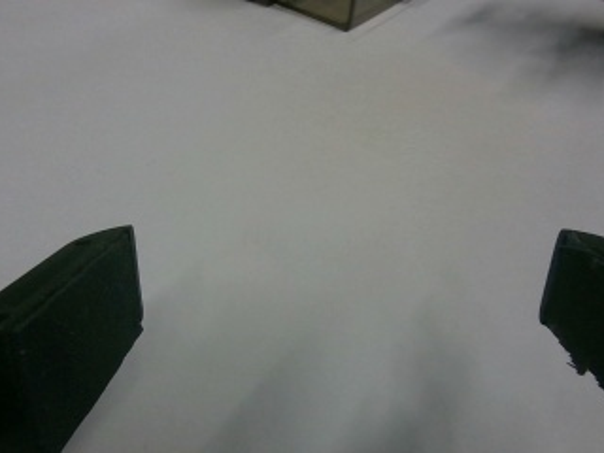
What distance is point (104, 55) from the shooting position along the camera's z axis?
11.08 inches

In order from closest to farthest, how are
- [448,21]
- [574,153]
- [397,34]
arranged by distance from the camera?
[574,153]
[397,34]
[448,21]

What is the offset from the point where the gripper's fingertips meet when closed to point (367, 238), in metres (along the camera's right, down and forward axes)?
(0.019, -0.002, 0.068)

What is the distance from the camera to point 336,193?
0.658ft

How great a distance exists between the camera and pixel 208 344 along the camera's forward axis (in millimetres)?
144

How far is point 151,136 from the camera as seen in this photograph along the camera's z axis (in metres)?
0.222

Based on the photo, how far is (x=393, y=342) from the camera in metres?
0.149

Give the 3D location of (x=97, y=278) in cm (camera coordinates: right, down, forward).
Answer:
(-3.7, 0.9, 7.4)

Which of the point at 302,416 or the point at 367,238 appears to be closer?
the point at 302,416

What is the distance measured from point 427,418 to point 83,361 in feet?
0.349

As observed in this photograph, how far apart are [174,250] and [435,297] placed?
0.108 m

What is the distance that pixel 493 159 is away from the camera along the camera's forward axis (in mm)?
227

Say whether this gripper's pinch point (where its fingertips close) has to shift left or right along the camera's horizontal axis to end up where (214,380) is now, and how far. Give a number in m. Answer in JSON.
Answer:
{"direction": "left", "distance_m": 0.039}

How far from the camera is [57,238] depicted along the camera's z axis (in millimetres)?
171

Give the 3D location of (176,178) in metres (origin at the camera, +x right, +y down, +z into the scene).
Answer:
(-0.061, -0.024, 0.201)

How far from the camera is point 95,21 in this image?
0.318m

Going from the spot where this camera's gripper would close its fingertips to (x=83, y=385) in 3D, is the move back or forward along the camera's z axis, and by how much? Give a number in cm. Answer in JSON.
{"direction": "back", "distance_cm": 4.3}

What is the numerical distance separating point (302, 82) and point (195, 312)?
0.592 feet

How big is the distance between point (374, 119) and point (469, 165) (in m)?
0.061

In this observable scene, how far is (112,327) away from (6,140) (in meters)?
0.190

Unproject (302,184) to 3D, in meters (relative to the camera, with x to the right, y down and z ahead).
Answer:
(0.000, -0.021, 0.203)

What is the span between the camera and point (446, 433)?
128mm

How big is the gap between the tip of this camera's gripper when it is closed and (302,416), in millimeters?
56

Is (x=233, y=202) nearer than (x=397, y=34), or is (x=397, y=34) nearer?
(x=233, y=202)

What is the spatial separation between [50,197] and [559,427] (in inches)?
8.71

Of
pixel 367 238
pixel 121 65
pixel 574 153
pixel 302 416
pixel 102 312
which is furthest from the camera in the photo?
pixel 121 65

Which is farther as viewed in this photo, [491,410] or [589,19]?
[589,19]
